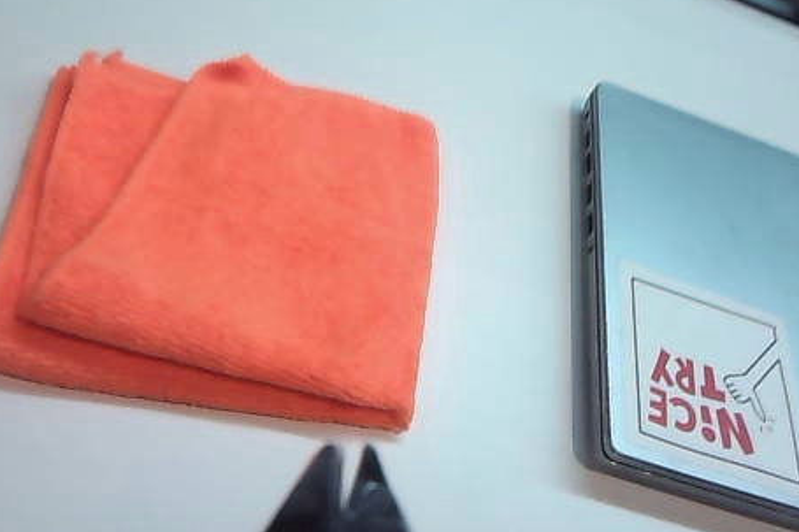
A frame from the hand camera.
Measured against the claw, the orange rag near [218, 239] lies left.
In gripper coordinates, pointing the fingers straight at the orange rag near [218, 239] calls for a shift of 2.9 in left and 3.9 in down.
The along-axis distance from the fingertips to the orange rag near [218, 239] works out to 7.6 in.
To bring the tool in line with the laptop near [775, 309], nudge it right.
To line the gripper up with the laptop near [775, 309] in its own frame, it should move 7.0 in right and 6.9 in down.
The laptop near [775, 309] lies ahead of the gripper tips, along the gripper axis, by 9.6 in.
